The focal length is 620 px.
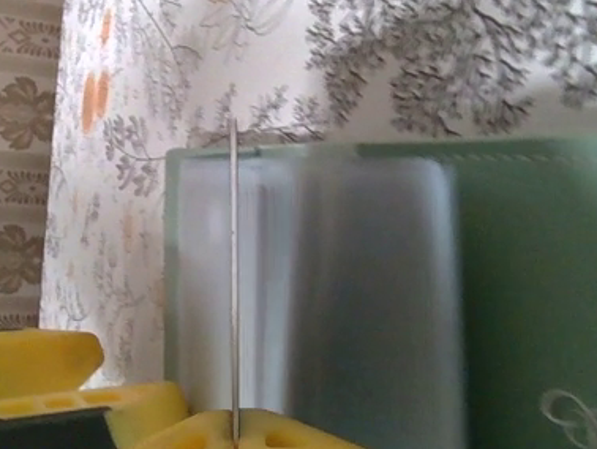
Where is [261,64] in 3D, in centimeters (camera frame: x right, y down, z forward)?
(-1.0, -4.4, 16.9)

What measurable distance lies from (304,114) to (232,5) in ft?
0.198

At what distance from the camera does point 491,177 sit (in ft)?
0.309

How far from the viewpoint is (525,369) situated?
8.8 centimetres

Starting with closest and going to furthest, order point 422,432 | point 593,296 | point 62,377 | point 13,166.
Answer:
point 593,296
point 422,432
point 62,377
point 13,166

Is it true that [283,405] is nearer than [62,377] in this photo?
Yes

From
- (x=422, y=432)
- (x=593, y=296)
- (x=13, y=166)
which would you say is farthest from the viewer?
(x=13, y=166)

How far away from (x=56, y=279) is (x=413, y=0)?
1.337 ft

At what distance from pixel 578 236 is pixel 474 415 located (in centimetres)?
3.1

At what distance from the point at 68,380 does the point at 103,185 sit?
0.115 meters

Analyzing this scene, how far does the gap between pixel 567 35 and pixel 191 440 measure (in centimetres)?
7.5

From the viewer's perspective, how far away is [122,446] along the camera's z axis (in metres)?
0.151

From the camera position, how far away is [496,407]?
92mm

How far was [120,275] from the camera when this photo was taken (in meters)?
0.288

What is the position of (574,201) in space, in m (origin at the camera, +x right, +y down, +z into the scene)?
(0.035, -0.003, 0.083)

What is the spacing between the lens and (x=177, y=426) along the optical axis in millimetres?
83

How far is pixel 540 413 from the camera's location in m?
0.086

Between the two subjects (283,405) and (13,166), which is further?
(13,166)

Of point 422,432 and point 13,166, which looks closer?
point 422,432

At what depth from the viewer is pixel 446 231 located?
10.0cm

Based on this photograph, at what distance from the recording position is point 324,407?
126mm

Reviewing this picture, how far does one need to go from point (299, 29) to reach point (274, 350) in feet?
0.254

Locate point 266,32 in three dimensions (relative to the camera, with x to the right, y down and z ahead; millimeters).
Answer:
(-9, -52, 167)
